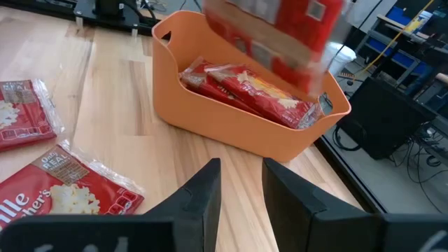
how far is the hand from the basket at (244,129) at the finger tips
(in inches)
8.1 inches
